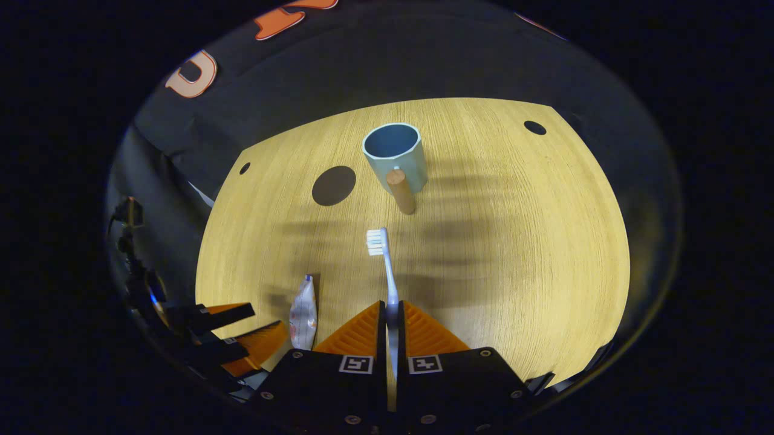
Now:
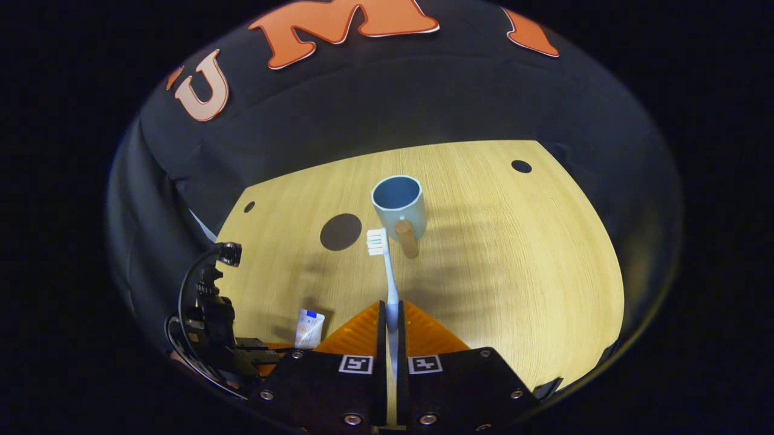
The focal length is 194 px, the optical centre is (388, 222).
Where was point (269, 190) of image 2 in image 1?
[264, 149]
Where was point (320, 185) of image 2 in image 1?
[315, 140]
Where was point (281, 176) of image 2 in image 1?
[277, 135]
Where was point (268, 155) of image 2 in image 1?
[261, 116]
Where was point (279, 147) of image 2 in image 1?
[272, 106]
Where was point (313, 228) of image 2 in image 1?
[306, 183]
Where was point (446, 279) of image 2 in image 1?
[446, 239]
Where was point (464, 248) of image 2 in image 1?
[467, 203]
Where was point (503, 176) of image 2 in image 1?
[514, 133]
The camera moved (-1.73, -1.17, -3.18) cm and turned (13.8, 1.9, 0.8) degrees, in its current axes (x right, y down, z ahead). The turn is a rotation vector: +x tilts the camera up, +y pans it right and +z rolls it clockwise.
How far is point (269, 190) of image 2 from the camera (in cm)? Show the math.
Same point in image 1: (264, 149)
Lens distortion: too large to triangulate
Depth by eye ~ 56.8 cm
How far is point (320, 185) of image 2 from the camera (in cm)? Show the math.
Same point in image 1: (315, 140)
Lens distortion: too large to triangulate
Depth by eye ~ 49.7 cm
